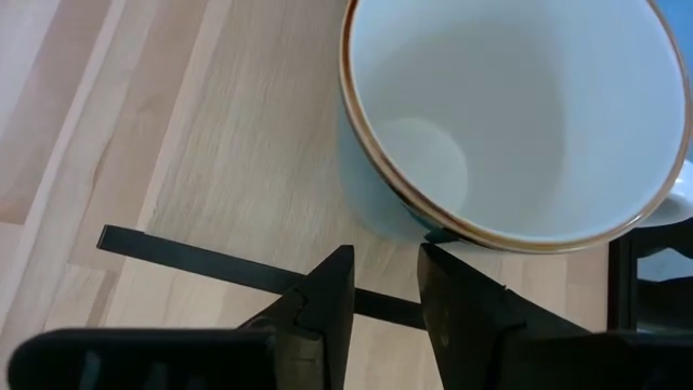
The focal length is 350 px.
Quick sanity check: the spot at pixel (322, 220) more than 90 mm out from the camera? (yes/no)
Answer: yes
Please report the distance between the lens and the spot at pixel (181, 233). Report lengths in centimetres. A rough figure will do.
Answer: 19
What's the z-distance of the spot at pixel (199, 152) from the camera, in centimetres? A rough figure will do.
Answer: 20
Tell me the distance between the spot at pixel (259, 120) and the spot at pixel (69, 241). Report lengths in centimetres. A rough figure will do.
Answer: 24
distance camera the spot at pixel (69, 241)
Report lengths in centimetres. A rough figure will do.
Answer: 31
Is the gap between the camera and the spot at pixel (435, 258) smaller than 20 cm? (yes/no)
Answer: yes
